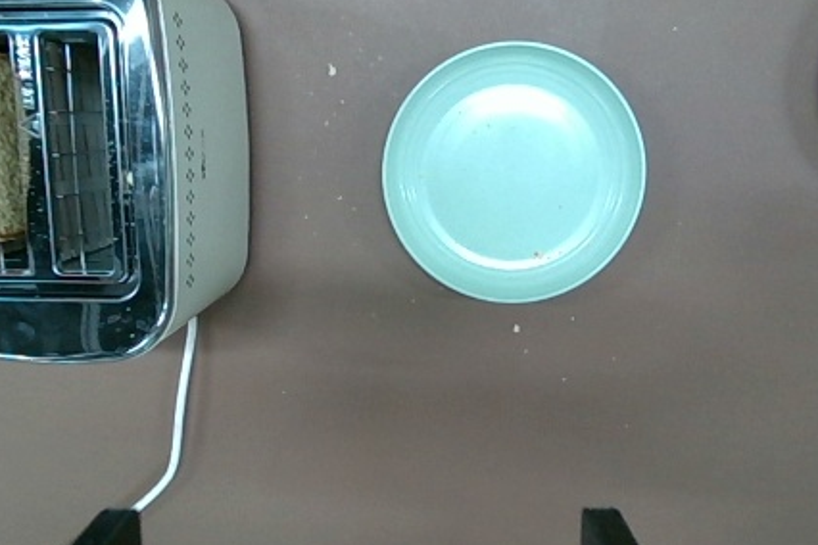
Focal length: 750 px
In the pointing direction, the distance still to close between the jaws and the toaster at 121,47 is 26.0 cm.
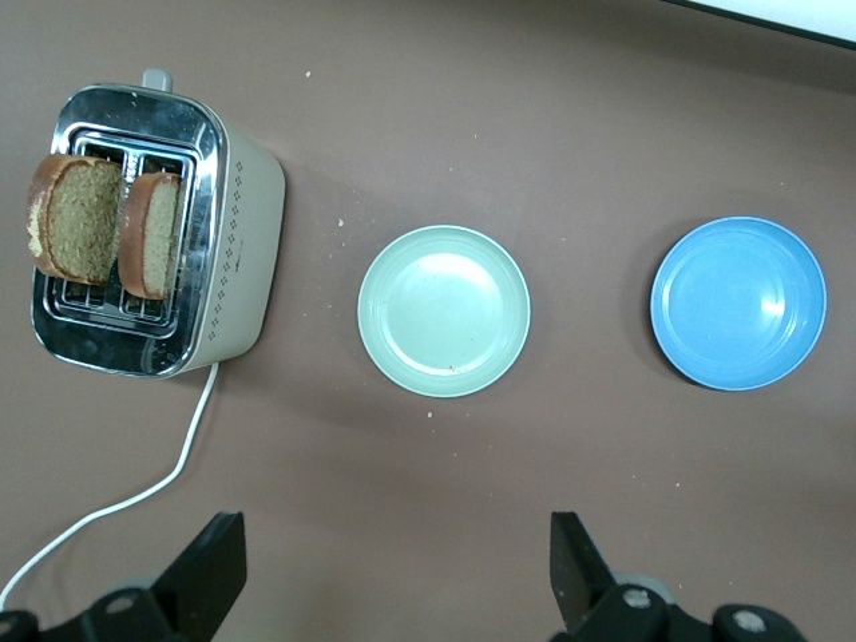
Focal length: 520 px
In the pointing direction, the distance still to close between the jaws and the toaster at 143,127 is 29.0 cm.
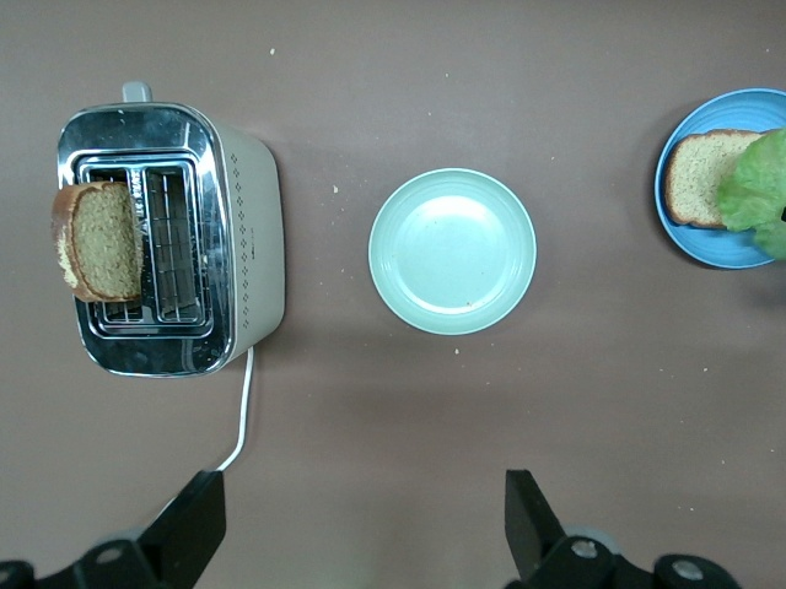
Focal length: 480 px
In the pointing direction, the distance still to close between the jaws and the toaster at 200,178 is 26.3 cm.
